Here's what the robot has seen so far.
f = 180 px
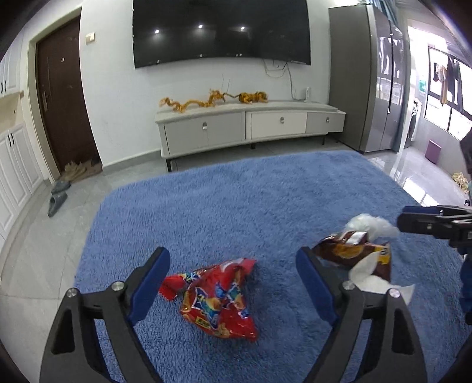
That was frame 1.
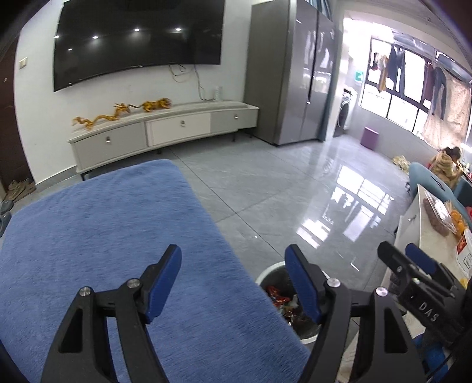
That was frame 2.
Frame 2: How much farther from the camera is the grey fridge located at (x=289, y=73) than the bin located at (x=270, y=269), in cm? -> 88.8
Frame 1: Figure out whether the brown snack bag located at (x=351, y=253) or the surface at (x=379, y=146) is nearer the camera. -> brown snack bag located at (x=351, y=253)
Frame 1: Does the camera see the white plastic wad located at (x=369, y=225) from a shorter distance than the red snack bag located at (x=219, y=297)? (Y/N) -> N
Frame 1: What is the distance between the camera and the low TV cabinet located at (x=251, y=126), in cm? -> 132.5
